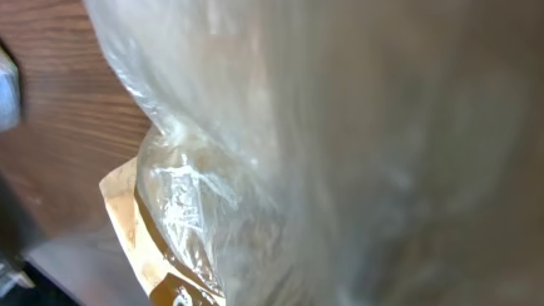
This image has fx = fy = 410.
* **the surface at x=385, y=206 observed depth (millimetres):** 93
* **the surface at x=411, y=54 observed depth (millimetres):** 72
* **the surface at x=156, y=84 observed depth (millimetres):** 135
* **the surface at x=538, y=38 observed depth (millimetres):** 58
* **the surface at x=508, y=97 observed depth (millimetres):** 64
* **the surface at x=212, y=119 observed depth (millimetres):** 119
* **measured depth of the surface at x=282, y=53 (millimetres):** 93
